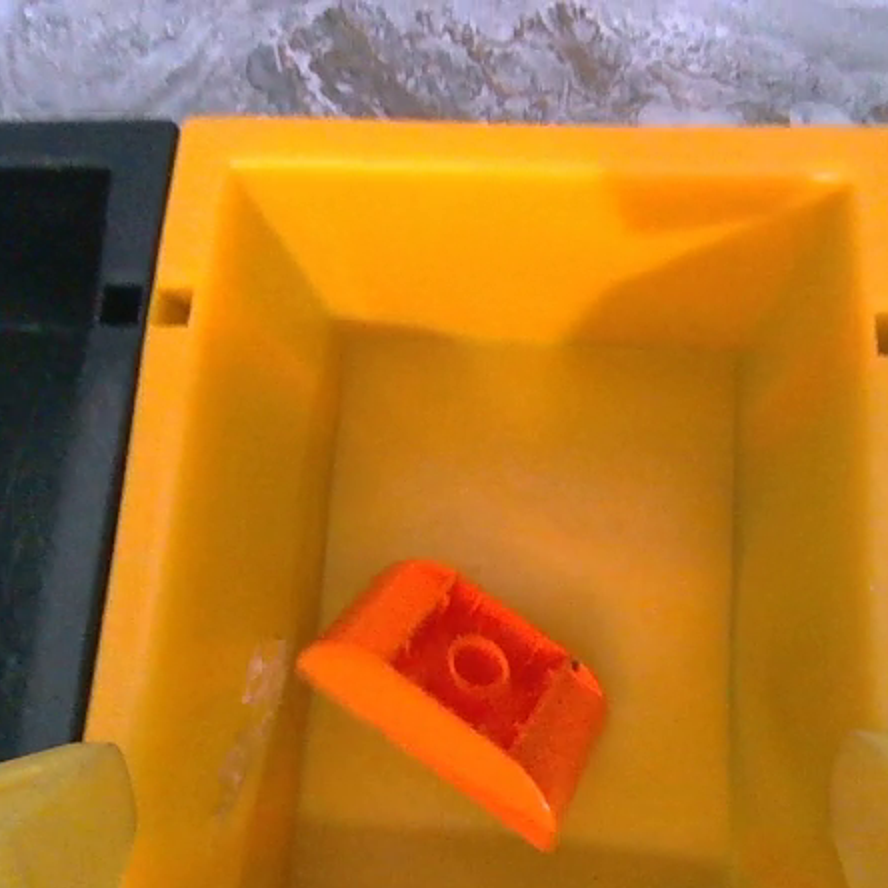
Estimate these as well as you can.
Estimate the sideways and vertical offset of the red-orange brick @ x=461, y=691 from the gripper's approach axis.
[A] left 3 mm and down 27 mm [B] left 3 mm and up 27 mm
[A] left 3 mm and down 27 mm
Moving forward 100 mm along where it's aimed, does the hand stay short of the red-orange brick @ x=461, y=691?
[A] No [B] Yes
[A] No
